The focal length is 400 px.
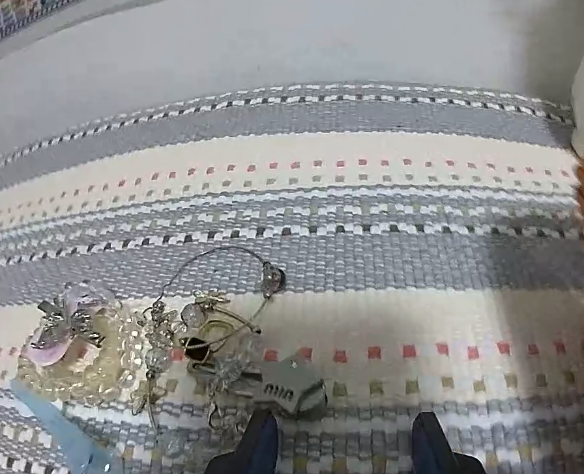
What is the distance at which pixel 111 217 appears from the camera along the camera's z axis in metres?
0.229

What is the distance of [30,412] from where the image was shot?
5.54 inches

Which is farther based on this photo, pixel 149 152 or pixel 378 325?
pixel 149 152

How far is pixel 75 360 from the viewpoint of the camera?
142mm

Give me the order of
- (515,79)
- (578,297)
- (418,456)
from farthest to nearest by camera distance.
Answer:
(515,79)
(578,297)
(418,456)

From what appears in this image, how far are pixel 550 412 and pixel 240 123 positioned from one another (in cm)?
24.6

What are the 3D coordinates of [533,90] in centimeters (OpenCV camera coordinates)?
(18.7, -13.1, 26.9)

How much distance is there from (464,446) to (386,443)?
27mm

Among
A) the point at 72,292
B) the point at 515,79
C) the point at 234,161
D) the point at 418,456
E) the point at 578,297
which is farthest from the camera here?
the point at 515,79

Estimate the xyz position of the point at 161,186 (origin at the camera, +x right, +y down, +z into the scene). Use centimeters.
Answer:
(-8.1, -3.4, 24.0)

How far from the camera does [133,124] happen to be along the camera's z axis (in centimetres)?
29.3

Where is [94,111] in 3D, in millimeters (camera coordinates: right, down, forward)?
(-185, -125, 332)

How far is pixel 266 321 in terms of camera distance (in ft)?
0.519

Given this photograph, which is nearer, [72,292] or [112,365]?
[112,365]

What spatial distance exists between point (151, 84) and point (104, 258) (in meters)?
0.181

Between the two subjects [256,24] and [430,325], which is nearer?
[430,325]

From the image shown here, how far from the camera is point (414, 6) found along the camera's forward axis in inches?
9.83

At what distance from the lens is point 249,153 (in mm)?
247

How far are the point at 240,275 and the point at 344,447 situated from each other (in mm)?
90

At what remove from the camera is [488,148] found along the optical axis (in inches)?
9.02

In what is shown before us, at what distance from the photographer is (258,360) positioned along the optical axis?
146 millimetres

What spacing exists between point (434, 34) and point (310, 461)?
0.945 ft

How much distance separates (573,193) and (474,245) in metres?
0.089
